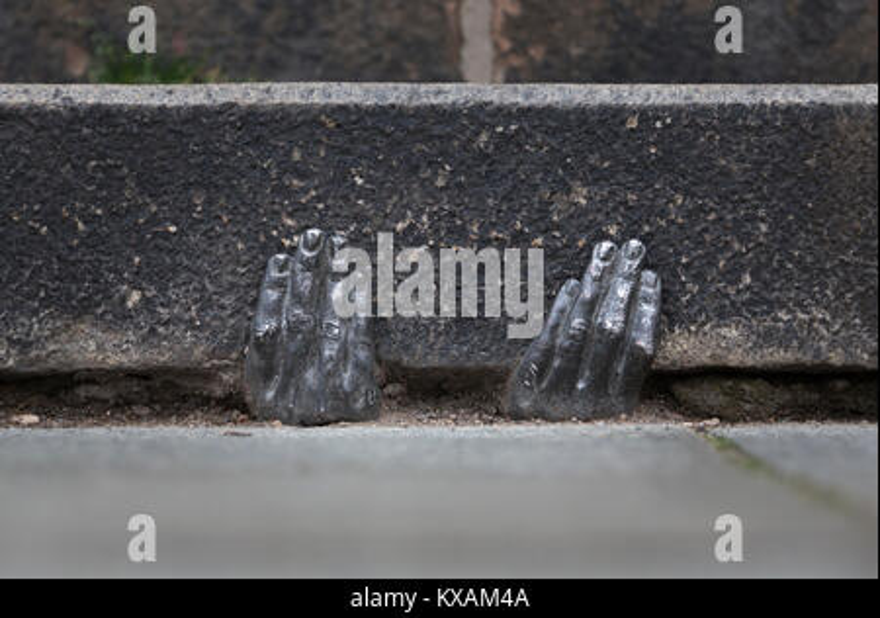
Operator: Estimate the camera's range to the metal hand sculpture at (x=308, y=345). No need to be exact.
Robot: 103 cm
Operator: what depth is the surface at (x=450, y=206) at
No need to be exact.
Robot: 105 cm
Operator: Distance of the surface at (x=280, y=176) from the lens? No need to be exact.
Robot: 105 cm
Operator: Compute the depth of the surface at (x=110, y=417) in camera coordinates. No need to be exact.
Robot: 107 cm
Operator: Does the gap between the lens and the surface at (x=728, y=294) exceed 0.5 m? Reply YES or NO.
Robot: YES
